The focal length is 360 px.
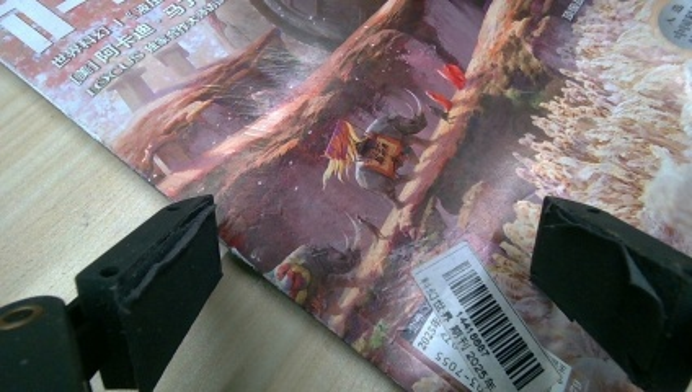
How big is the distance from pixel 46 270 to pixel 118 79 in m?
0.06

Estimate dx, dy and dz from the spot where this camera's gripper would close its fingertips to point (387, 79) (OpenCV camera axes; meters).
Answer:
(0.005, -0.049, 0.011)

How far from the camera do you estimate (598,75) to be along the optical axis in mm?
132

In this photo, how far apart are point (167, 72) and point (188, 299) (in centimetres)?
8.3

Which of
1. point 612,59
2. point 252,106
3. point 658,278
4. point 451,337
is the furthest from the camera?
point 612,59

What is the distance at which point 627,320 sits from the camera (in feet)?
0.22

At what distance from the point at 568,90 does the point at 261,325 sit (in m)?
0.13

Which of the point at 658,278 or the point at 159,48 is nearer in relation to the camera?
the point at 658,278

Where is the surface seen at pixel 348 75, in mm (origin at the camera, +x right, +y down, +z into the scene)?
(1, -42, 124)

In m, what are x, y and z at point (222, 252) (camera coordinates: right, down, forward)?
(-0.035, 0.016, 0.102)

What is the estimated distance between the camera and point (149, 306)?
0.198ft

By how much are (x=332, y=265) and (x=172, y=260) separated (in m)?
0.04

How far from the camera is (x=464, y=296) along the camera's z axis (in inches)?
3.78

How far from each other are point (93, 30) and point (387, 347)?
0.473ft

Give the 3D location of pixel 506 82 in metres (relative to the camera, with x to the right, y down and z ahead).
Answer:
(0.058, -0.041, 0.128)

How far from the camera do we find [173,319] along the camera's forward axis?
68 mm

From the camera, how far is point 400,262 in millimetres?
99

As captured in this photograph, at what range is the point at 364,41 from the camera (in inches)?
5.15

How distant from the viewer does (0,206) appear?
10.3cm

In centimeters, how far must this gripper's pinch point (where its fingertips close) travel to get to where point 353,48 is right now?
6.4

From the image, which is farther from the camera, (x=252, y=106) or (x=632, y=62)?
(x=632, y=62)

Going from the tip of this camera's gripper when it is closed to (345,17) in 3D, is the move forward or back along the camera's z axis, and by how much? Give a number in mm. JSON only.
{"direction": "forward", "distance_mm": 22}

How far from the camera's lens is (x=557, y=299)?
0.290 feet

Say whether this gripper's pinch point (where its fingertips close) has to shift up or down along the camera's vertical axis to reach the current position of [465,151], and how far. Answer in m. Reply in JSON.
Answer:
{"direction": "up", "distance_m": 0.022}

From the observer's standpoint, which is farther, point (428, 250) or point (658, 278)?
point (428, 250)

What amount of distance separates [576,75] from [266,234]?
0.13 m

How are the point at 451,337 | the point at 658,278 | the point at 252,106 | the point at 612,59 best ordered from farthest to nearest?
the point at 612,59 > the point at 252,106 > the point at 451,337 > the point at 658,278
